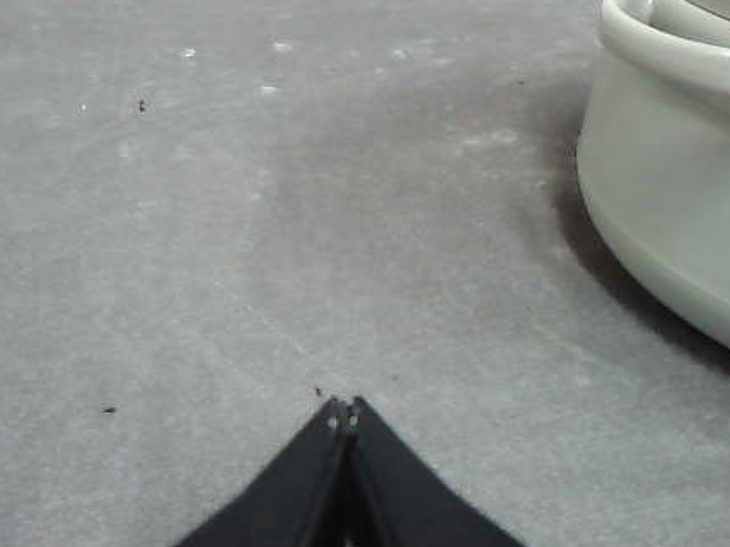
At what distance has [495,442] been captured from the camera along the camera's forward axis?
0.26 m

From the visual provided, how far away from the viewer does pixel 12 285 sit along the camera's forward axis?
0.32 meters

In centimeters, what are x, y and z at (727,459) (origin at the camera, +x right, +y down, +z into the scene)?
(11.8, 6.1, 25.8)

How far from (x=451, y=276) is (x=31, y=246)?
0.19 m

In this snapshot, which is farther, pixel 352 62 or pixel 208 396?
pixel 352 62

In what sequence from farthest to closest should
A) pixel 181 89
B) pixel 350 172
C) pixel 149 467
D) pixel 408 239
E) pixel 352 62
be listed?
1. pixel 352 62
2. pixel 181 89
3. pixel 350 172
4. pixel 408 239
5. pixel 149 467

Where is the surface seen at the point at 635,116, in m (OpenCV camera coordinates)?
(0.094, -0.054, 0.271)

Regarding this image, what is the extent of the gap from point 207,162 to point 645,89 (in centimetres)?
23.1

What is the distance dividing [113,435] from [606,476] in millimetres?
163

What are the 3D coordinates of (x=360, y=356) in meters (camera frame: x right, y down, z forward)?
(-0.002, 0.032, 0.294)

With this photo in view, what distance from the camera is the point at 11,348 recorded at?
29.3cm

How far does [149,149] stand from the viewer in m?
0.42

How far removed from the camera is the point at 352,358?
0.29 metres

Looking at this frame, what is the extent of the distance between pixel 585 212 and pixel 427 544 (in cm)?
31.3

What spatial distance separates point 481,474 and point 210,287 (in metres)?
0.14

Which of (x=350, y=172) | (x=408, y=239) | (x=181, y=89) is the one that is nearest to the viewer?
(x=408, y=239)

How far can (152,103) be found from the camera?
0.47 metres

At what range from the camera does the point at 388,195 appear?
15.21 inches

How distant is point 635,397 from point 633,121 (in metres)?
0.10

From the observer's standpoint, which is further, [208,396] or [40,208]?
[40,208]

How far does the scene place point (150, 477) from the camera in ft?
0.81

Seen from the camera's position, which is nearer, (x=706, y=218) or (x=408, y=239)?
(x=706, y=218)

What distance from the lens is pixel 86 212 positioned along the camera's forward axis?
0.37m
